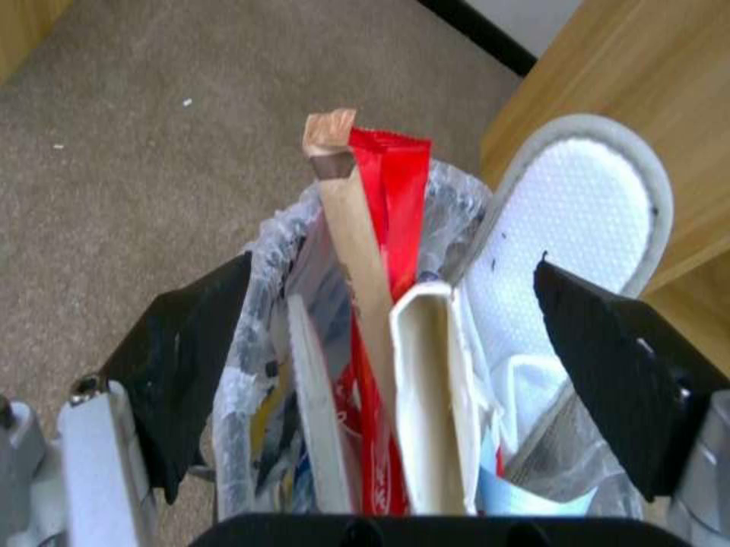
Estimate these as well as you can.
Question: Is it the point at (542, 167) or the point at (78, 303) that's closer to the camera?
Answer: point at (542, 167)

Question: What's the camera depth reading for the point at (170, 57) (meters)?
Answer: 0.525

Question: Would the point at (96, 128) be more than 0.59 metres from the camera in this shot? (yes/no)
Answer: no

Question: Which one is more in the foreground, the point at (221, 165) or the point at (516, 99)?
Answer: point at (221, 165)

